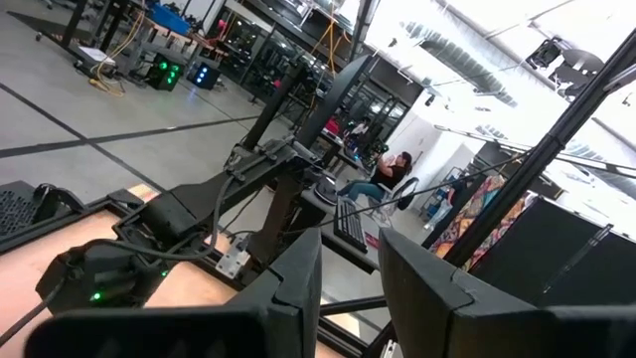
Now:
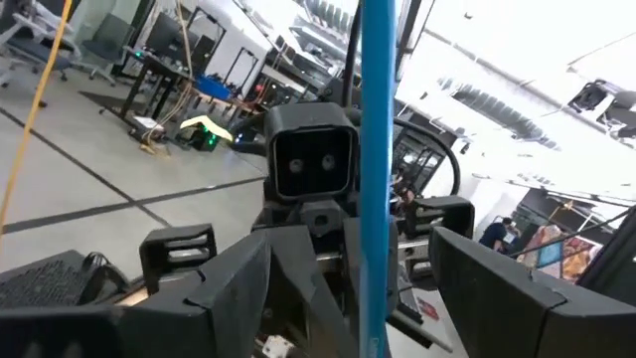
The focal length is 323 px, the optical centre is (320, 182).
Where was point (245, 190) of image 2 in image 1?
[209, 132]
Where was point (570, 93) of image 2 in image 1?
[529, 49]
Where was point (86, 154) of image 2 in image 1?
[26, 86]
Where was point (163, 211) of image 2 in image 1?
[118, 150]
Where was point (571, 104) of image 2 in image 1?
[529, 60]
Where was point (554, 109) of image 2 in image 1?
[513, 64]
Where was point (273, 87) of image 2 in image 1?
[239, 23]
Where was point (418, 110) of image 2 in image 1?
[387, 58]
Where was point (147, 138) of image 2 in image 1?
[97, 72]
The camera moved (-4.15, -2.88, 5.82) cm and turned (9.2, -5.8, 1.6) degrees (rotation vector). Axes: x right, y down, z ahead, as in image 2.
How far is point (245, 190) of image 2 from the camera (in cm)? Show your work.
Match in image 1: (209, 132)
Lens distortion: small
Without the rotation = (209, 132) rotated by (-9.2, 5.8, -1.6) degrees = (245, 188)
Disparity in y = 188 − 190 = -2 px, too small to triangulate
Depth ≈ 435.1 cm
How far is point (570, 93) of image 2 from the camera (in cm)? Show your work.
Match in image 1: (529, 49)
Lens distortion: small
Without the rotation = (529, 49) rotated by (-9.2, 5.8, -1.6) degrees = (562, 93)
Disparity in x = 562 − 570 = -8 px, too small to triangulate
Depth ≈ 358.1 cm
